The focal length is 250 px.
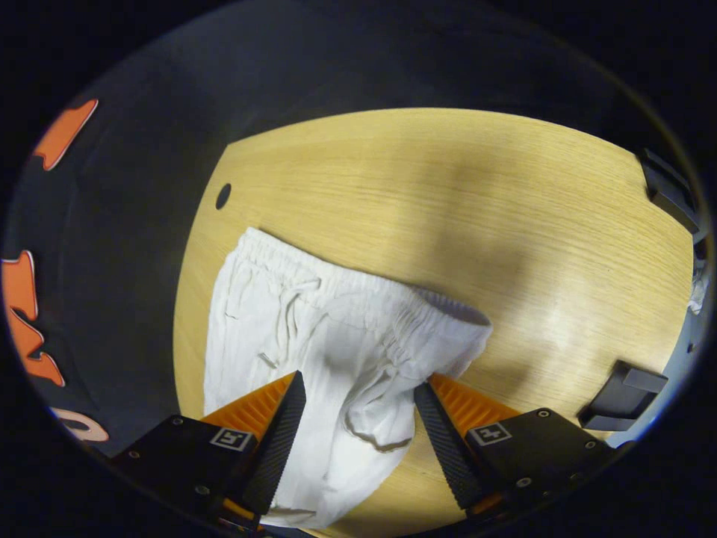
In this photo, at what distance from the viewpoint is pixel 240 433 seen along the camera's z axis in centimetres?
6.2

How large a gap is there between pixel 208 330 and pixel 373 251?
0.315m

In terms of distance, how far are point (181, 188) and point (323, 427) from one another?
1.848 feet

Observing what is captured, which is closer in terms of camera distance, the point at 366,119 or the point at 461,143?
the point at 461,143

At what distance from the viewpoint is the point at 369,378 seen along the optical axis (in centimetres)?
14.5

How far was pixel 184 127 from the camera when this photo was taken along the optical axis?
327 mm

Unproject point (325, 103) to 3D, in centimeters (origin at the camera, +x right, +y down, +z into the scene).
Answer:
(-7.9, -47.1, 46.1)

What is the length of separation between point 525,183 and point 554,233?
0.044m

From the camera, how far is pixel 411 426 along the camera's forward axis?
0.126 meters

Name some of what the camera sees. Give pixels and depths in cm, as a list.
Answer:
- table (508,225): 13.2 cm
- trousers (320,336): 18.3 cm

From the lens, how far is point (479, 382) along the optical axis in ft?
0.409

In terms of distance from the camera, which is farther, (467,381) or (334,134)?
(334,134)

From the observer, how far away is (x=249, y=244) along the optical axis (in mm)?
250

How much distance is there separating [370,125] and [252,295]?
241 mm

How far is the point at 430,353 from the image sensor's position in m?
0.130

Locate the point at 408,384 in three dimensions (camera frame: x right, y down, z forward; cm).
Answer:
(3.1, 8.0, 13.0)

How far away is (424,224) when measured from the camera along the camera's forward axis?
165 mm

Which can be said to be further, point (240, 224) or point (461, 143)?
point (240, 224)
